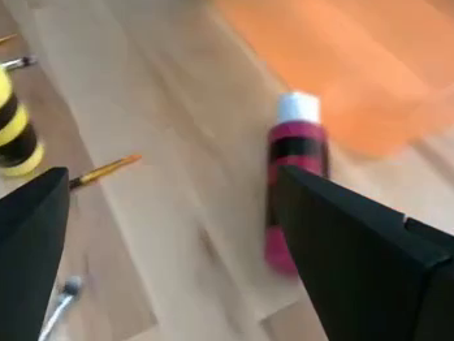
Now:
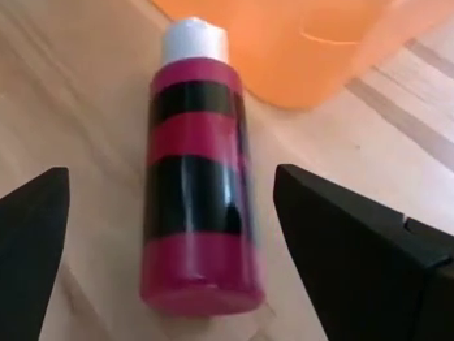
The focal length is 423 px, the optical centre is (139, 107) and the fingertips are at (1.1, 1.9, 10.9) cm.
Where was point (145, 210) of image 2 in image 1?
[266, 209]
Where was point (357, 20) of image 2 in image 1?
[403, 111]
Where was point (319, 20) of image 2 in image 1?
[379, 103]
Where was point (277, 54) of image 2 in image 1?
[354, 121]
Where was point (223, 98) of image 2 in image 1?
[315, 148]
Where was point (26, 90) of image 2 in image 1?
[184, 127]
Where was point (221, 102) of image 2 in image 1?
[314, 150]
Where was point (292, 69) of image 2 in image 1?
[364, 132]
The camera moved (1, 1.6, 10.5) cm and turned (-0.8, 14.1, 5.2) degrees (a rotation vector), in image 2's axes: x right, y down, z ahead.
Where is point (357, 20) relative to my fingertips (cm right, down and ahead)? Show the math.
Match in image 1: (403, 111)
Lens distortion: small
Without the rotation = (403, 111) rotated by (0.8, -14.1, -5.2) degrees = (275, 88)
Disparity in x = 275 − 357 = -82 px
Pixels from centre = 275 − 139 = 136 px
Depth = (focal length × move right − pixels from centre × move ahead) / disparity = (423 × 1 − 136 × 10.5) / (-82) = (423 − 1428) / (-82) = -1005 / (-82) = 12.3 cm
Right of the camera = (x − centre x) × depth / focal length = (357 − 139) × 12.3 / 423 = 6.3 cm
Down from the camera = (y − centre y) × depth / focal length = (20 − 107) × 12.3 / 423 = -2.5 cm
From the fingertips = (right, down, depth) − fingertips = (6.3, -2.5, 12.3) − (1.1, 1.9, 10.9) = (5.2, -4.4, 1.4) cm
Is that point where the fingertips would close? no
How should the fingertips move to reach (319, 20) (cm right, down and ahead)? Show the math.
Match in image 1: (379, 103)
Lens distortion: small
Without the rotation = (379, 103) rotated by (0.8, -14.1, -5.2) degrees = (255, 83)
Disparity in x = 255 − 319 = -64 px
Pixels from centre = 255 − 139 = 116 px
Depth = (focal length × move right − pixels from centre × move ahead) / disparity = (423 × 1 − 116 × 10.5) / (-64) = (423 − 1218) / (-64) = -795 / (-64) = 12.4 cm
Right of the camera = (x − centre x) × depth / focal length = (319 − 139) × 12.4 / 423 = 5.3 cm
Down from the camera = (y − centre y) × depth / focal length = (20 − 107) × 12.4 / 423 = -2.6 cm
From the fingertips = (right, down, depth) − fingertips = (5.3, -2.6, 12.4) − (1.1, 1.9, 10.9) = (4.2, -4.5, 1.5) cm
Is that point where the fingertips would close? no
